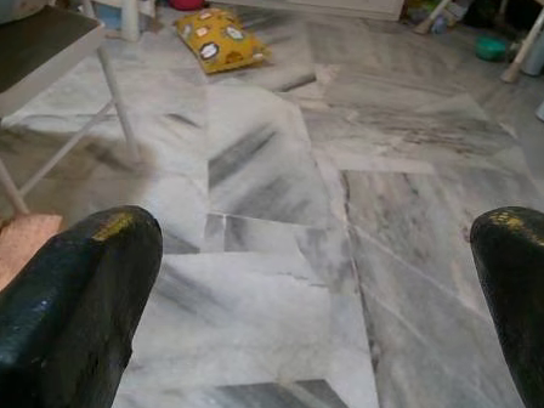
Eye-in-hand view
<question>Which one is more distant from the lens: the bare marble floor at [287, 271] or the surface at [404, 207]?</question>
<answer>The surface at [404, 207] lies farther out.</answer>
